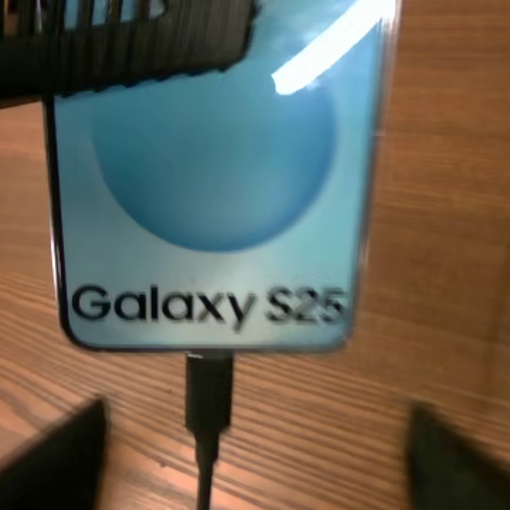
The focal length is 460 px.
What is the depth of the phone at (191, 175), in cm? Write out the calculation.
Actual size ≈ 6.7 cm
Opposite edges: (51, 175), (370, 175)
Size in pixels = 370 − 51 = 319 px
Distance from the camera = focal length × actual size ÷ size in pixels = 460 × 6.7 ÷ 319 = 9.7 cm
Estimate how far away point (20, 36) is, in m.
0.074
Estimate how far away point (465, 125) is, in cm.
32.0
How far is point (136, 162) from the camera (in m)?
0.095
